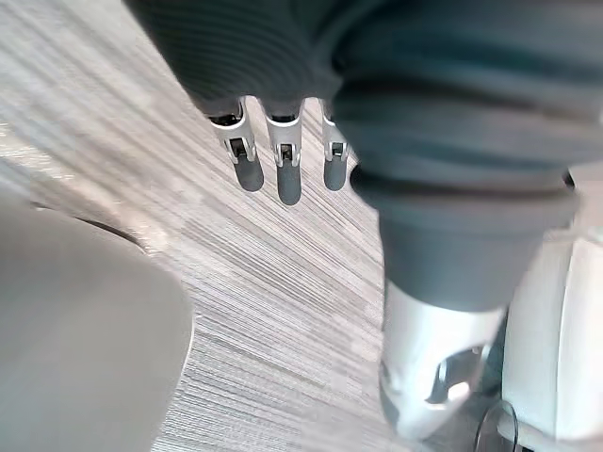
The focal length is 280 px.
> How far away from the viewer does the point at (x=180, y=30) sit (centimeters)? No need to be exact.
Depth: 7 centimeters.
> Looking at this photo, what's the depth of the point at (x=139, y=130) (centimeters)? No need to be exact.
I'd say 44 centimeters.
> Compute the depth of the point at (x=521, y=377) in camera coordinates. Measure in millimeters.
About 813 millimeters from the camera.
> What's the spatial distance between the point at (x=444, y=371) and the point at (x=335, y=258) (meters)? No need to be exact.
Roughly 0.59 meters in a straight line.
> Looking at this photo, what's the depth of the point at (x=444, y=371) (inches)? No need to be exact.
I'd say 3 inches.
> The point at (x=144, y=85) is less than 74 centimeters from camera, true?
yes
